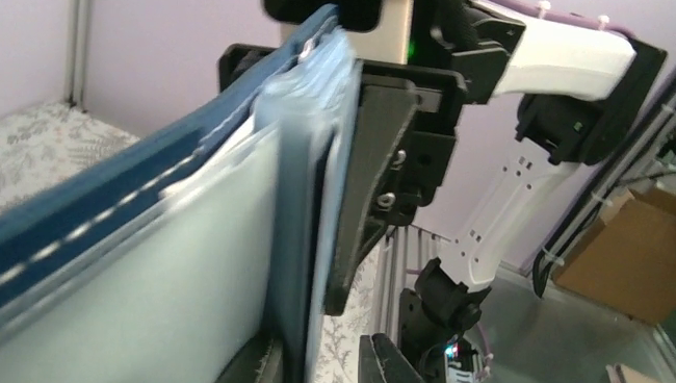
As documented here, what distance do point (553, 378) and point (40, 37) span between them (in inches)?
40.63

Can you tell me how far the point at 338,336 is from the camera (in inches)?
24.80

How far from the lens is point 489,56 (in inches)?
10.51

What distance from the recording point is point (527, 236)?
925 millimetres

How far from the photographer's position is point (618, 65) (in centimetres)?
39.8

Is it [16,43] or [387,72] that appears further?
[16,43]

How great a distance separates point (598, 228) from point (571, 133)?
0.510 meters

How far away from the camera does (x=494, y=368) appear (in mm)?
686

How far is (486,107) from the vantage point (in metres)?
0.811

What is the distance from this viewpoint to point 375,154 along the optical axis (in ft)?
0.485

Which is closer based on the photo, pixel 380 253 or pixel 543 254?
pixel 380 253

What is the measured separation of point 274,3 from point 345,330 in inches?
21.85

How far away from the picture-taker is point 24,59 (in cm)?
74.6

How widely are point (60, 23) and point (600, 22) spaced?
851mm

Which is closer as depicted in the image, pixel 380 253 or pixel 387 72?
pixel 387 72

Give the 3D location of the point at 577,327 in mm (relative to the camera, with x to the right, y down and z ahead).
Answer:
(446, 253, 857)

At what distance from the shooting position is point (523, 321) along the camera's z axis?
81.3cm

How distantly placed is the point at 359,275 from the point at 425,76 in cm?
60.4

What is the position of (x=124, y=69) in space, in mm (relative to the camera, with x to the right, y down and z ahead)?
(-426, -243, 873)

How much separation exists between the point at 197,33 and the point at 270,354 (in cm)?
84.5

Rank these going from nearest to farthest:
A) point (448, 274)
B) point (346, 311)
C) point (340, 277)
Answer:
point (340, 277), point (448, 274), point (346, 311)

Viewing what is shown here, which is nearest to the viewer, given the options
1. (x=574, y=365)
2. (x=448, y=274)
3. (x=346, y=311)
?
(x=448, y=274)

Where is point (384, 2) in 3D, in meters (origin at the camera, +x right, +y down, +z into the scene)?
(0.016, -0.065, 0.155)
